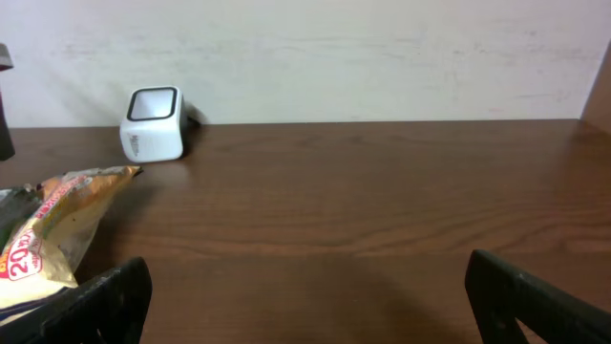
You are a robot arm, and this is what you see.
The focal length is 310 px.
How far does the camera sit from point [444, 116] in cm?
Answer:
About 60.6 cm.
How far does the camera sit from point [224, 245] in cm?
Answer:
About 33.5 cm.
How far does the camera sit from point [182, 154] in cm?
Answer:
About 51.4 cm.
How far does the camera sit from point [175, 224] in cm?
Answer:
About 36.6 cm.
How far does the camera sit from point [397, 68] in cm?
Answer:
About 55.7 cm.
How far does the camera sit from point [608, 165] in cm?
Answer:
About 45.9 cm.
